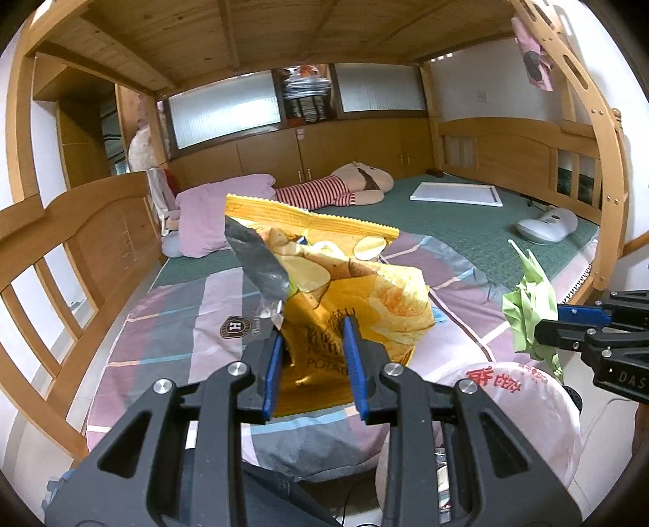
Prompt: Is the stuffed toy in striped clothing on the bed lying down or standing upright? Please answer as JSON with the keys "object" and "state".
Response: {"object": "stuffed toy", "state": "lying down"}

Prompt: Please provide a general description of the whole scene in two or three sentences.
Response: The image shows a wooden bunk bed with a plaid cover and a green surface on the lower bunk, on which a pillow, a stuffed toy and a white-framed board are resting. In the foreground, a black gripper with blue pads is positioned at a yellow snack bag, while a second gripper at the right is near a green and white wrapper. A bin lined with a white bag bearing red lettering stands beside the bed.

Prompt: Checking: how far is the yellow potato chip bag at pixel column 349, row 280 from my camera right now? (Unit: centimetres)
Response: 11.4 cm or so.

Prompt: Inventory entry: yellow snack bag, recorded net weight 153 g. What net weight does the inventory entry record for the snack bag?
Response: 153 g

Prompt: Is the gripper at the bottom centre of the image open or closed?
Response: Partly open

